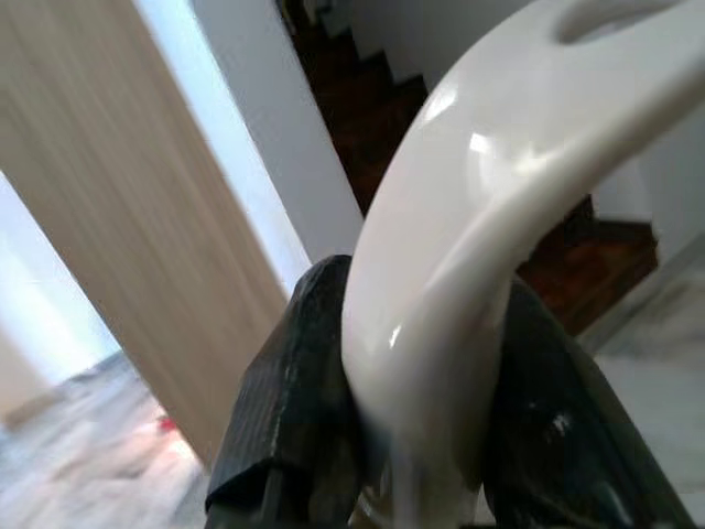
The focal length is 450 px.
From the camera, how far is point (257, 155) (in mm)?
822

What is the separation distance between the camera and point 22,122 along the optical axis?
0.979m

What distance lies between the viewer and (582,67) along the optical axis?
2.87 inches

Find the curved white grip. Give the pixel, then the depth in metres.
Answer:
(463, 252), 0.082 metres

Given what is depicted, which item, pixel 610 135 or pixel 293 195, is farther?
pixel 293 195

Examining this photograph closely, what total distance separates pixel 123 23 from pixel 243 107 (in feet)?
1.570

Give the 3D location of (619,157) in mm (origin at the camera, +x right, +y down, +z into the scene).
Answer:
(42, -16, 71)

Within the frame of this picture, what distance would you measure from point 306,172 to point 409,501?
0.812 meters

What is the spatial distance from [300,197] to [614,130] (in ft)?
2.624

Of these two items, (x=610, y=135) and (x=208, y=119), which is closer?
(x=610, y=135)

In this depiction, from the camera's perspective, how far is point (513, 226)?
0.077 meters

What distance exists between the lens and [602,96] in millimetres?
69

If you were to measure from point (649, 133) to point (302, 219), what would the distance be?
2.631ft

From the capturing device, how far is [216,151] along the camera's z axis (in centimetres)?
105.8

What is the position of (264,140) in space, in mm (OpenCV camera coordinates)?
(-164, -214, 814)

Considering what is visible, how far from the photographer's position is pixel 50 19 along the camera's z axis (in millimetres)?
963

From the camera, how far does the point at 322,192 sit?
0.864 metres
